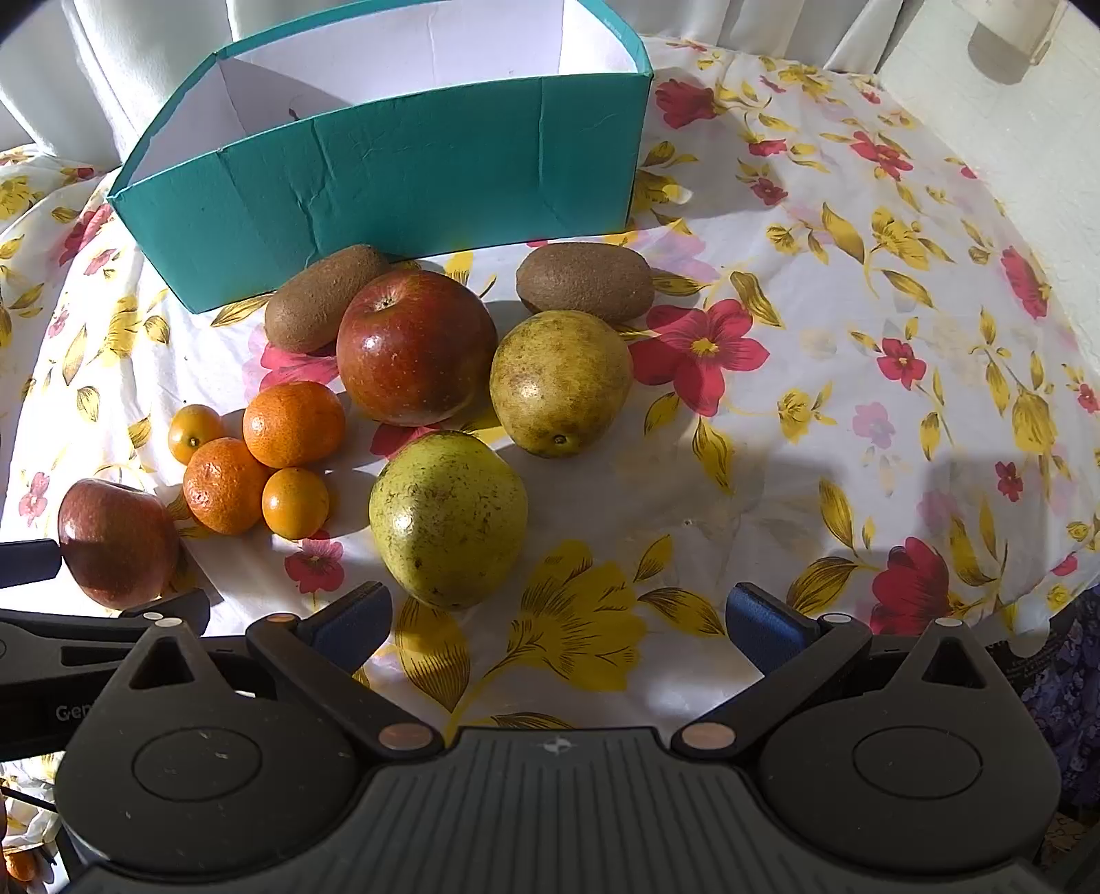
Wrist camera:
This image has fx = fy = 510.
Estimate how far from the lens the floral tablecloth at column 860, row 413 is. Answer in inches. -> Looks like 9.6 inches.
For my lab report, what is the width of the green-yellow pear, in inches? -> The green-yellow pear: about 2.3 inches.
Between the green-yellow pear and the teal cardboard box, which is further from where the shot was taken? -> the teal cardboard box
